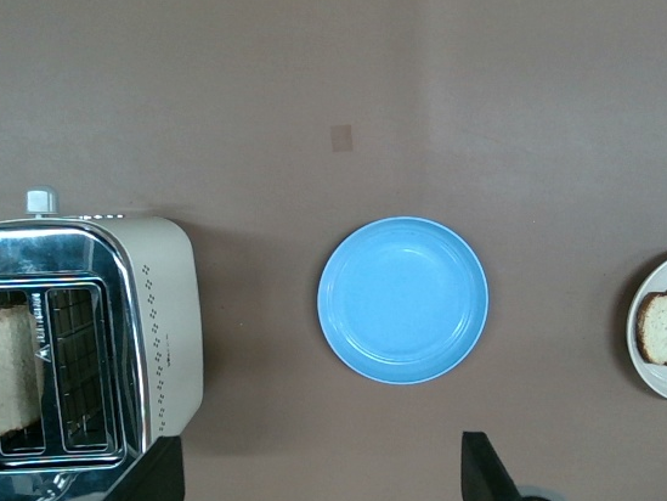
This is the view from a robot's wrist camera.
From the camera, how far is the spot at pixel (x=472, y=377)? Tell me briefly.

The spot at pixel (x=472, y=377) is at a depth of 569 millimeters.

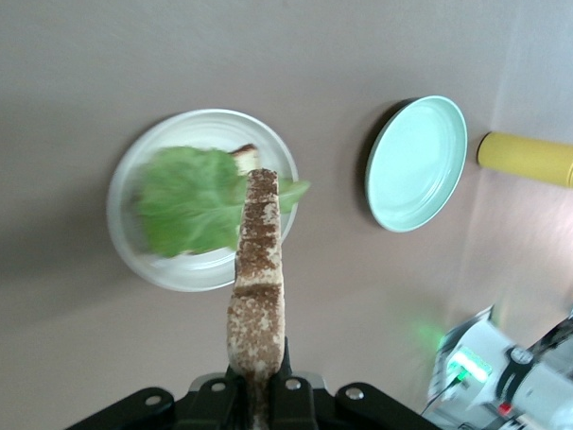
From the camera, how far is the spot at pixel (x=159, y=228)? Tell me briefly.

The spot at pixel (x=159, y=228) is at a depth of 360 millimeters.

